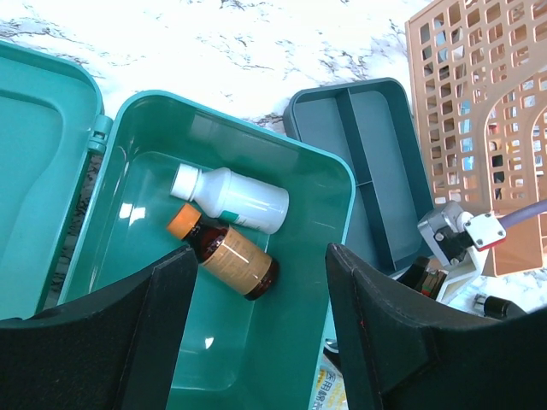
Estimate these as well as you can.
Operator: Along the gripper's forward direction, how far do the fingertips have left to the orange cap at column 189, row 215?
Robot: 9.0 cm more.
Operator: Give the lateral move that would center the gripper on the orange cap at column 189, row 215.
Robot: Roughly 6.3 cm left for the orange cap at column 189, row 215.
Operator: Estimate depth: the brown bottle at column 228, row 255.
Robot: That's 27.5 cm.
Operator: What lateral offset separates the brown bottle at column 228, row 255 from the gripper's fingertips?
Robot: Estimate: 3.2 cm left.
